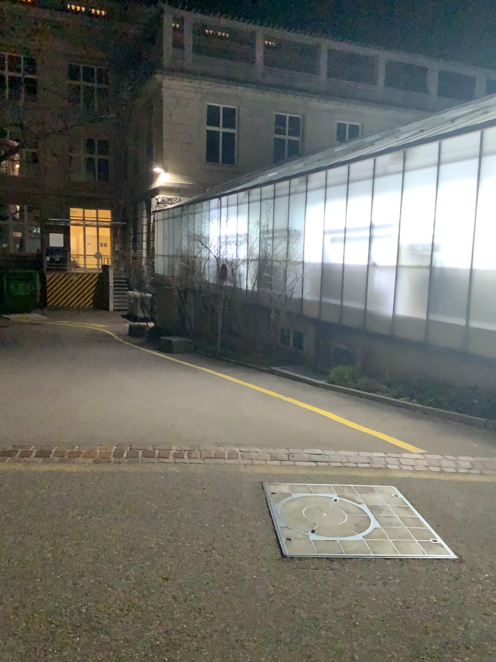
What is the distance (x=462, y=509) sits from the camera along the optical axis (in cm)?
404

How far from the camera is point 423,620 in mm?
2725

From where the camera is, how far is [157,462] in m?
4.60

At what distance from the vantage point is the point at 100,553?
317 cm

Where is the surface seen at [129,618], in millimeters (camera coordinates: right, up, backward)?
(-562, -1402, -2615)

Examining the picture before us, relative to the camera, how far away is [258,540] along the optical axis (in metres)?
3.42

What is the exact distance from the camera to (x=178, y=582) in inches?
116

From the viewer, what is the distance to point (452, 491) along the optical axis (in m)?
4.35

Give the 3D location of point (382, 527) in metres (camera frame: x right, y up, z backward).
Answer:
(0.90, -1.36, -3.66)

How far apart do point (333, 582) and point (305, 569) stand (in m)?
0.18

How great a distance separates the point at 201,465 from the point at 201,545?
132 cm

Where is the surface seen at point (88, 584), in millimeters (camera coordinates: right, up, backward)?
(-832, -1362, -2867)

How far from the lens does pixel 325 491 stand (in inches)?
166

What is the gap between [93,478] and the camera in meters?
4.23
